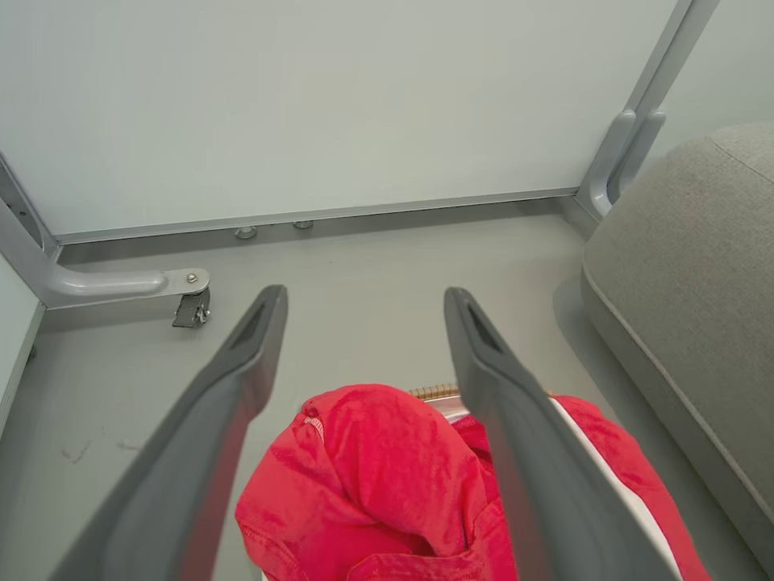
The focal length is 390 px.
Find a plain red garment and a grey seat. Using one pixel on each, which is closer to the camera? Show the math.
Plain red garment: pixel (369, 503), depth: about 32.9 cm
Grey seat: pixel (727, 259), depth: about 36.9 cm
Comparison: 32.9 < 36.9
Closer to the camera: plain red garment
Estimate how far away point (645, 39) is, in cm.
57.6
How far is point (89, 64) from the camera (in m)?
0.438
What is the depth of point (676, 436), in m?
0.454
